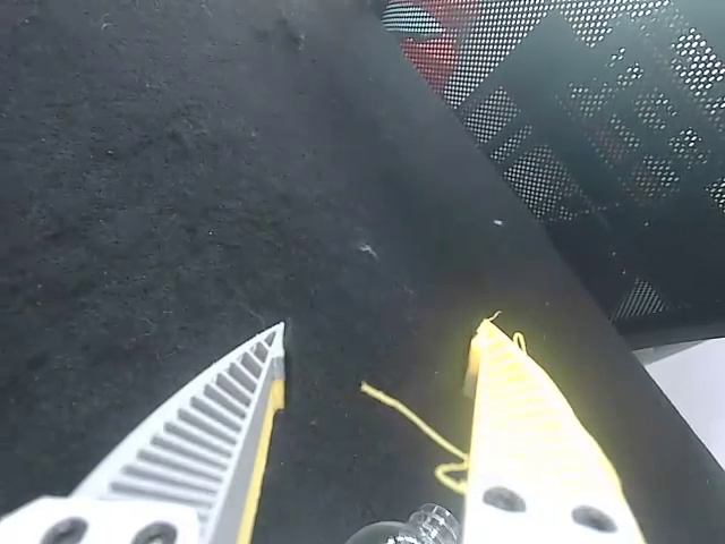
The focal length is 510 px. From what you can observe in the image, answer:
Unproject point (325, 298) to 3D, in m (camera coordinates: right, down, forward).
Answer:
(-0.012, 0.016, 0.255)

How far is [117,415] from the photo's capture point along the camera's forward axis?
17.4 cm

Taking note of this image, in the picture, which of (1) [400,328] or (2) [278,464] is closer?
(2) [278,464]

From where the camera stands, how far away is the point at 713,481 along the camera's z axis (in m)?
0.386

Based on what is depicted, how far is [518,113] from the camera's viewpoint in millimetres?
477

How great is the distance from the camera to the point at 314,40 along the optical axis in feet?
1.271

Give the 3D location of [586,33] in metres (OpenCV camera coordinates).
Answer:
(0.189, -0.186, 0.414)

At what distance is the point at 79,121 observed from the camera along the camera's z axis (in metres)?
0.227

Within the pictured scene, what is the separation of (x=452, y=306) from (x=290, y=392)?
13.3 cm

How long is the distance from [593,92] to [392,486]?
0.365 m

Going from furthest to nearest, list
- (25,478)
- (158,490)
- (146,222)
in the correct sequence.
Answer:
(146,222) > (25,478) > (158,490)

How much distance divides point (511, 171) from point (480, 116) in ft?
0.202

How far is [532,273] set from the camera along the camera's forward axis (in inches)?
15.43

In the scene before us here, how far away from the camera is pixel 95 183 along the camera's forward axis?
0.708ft

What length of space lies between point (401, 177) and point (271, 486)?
0.229 metres

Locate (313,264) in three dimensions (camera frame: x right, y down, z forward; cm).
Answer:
(-1.9, -0.1, 26.3)

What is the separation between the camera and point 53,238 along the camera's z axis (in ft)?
0.635

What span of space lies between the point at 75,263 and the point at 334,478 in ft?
0.426

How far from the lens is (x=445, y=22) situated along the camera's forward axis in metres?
0.488

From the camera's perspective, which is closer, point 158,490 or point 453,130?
point 158,490

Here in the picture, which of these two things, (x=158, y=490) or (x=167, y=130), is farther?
(x=167, y=130)

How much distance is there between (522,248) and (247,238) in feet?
0.791

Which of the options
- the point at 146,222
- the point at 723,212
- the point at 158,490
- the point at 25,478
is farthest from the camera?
the point at 723,212
